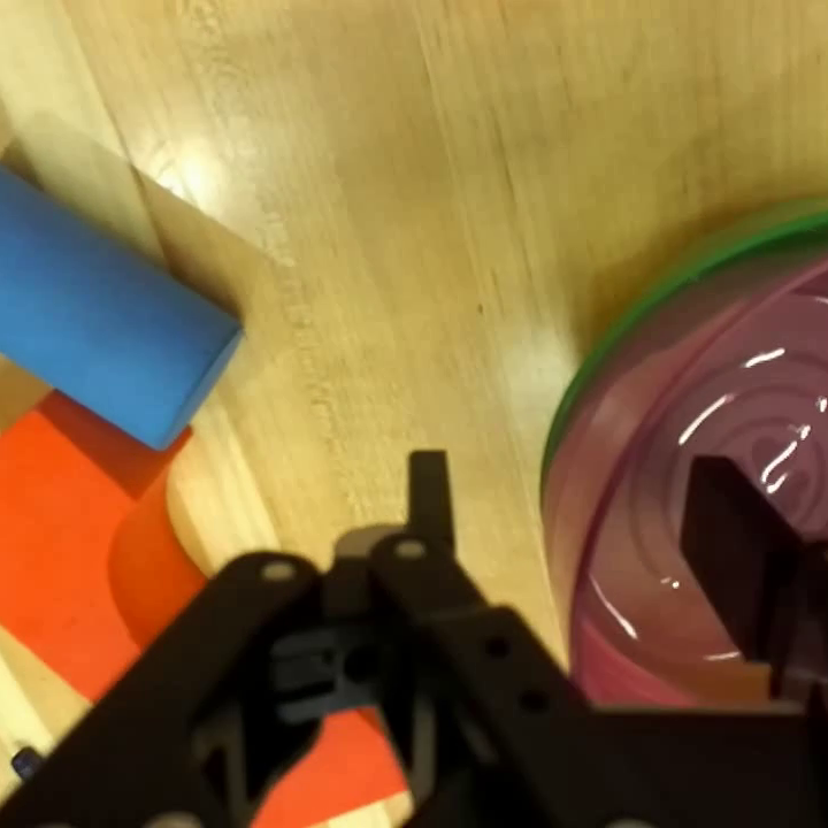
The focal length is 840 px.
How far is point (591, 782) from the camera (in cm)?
7.2
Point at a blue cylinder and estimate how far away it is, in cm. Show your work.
Pixel: (50, 291)
Edges: (13, 360), (96, 230)
Size in pixels = √((96 - 13)² + (360 - 230)²) = 154 px
Actual size ≈ 3.8 cm
Distance from the camera = focal length × actual size / size in pixels = 840 × 3.8 / 154 = 20.7 cm
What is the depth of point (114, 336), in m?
0.202
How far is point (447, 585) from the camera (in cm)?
11.4
